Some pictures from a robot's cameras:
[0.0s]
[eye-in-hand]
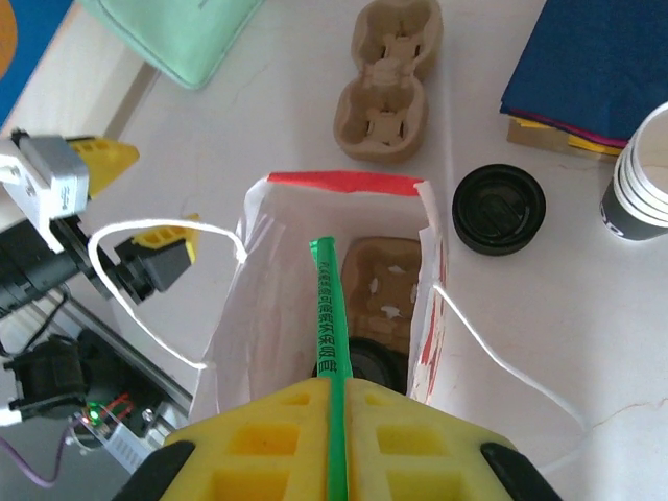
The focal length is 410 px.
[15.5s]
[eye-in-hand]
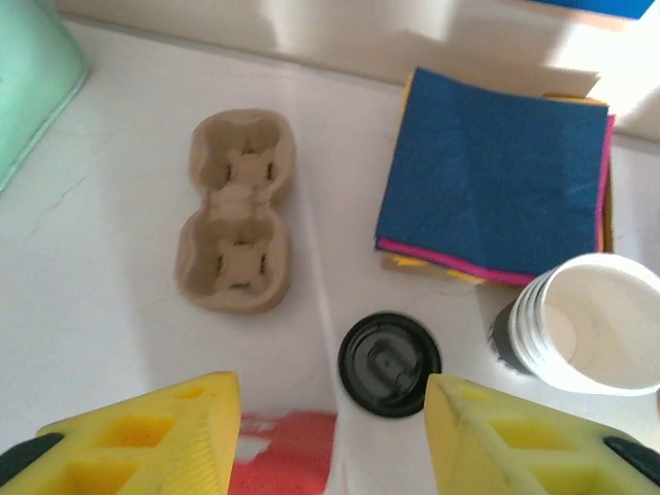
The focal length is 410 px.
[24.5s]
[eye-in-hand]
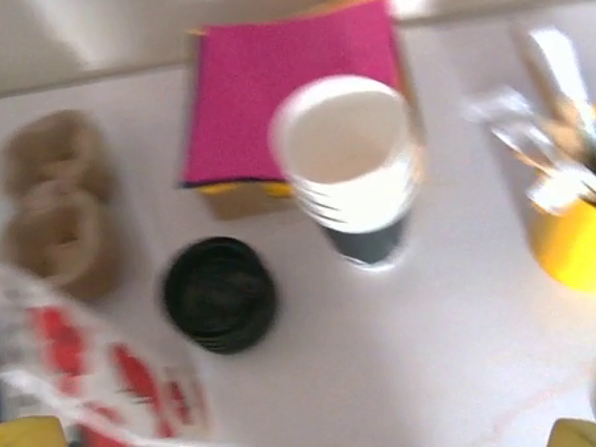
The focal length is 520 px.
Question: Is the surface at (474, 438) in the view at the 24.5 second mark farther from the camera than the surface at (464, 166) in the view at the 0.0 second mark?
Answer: No.

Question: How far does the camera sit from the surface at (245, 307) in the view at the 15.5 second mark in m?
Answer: 0.366 metres.

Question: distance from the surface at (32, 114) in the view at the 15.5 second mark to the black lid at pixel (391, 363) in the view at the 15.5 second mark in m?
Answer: 0.510 metres.

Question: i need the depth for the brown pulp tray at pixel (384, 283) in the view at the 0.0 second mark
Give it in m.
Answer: 0.491 metres.

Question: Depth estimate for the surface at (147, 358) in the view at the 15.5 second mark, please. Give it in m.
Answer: 0.423 metres.

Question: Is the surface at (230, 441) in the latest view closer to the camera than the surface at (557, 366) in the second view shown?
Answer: No.

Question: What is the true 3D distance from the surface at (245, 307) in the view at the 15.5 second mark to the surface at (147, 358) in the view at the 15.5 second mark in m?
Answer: 0.142 metres.

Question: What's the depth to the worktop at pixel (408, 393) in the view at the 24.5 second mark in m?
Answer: 0.399 metres.

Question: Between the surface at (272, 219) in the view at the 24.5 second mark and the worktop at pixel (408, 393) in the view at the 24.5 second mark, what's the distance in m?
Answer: 0.209 metres.

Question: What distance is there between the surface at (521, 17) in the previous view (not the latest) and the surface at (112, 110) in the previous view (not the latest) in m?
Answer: 0.493 metres.

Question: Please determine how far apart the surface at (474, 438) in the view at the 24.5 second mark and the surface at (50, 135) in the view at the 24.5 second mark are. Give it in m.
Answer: 0.502 metres.

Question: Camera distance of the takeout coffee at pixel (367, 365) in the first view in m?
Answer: 0.365 metres.

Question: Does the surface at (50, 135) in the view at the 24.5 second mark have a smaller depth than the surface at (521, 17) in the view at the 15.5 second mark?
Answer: No.

